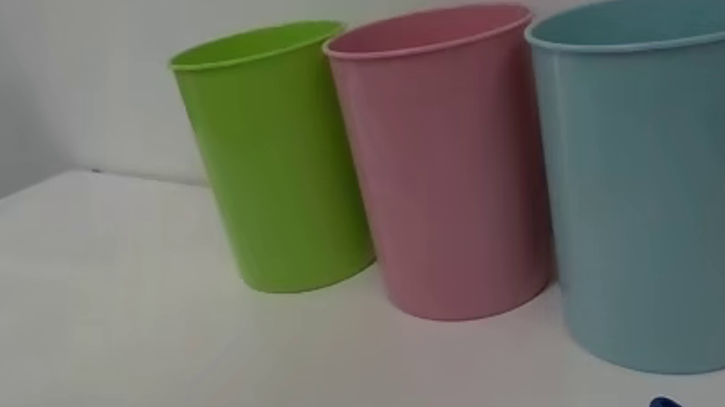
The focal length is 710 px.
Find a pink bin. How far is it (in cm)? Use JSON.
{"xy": [446, 146], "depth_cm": 50.5}
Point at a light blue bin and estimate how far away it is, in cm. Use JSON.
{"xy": [666, 155], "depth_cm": 39.9}
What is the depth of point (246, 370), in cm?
56.3
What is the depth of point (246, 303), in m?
0.660
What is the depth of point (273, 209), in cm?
62.7
